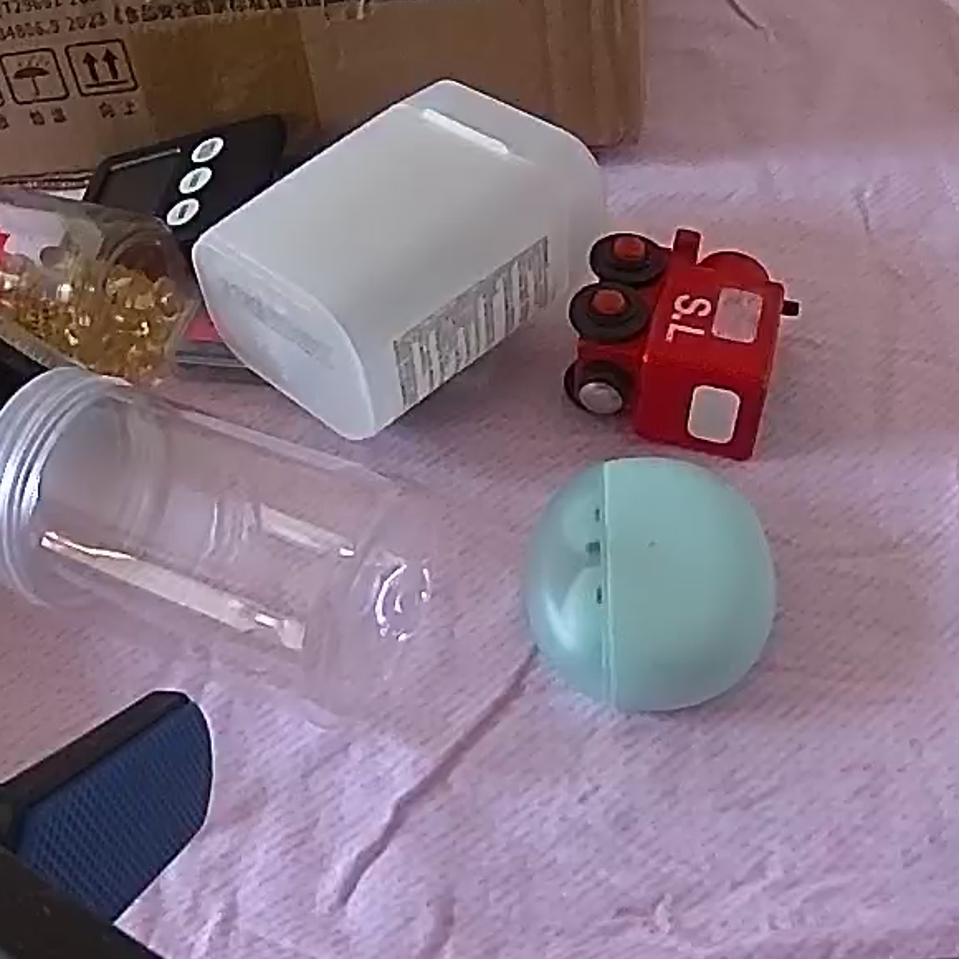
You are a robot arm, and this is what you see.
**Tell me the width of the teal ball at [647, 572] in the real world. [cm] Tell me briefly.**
The teal ball at [647, 572]: about 5.1 cm.

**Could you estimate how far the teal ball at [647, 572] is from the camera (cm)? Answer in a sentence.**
It's 24.5 cm away.

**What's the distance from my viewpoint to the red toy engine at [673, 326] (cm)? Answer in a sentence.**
It's about 28.3 cm away.

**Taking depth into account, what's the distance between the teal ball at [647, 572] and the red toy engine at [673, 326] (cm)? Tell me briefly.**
About 6.5 cm.

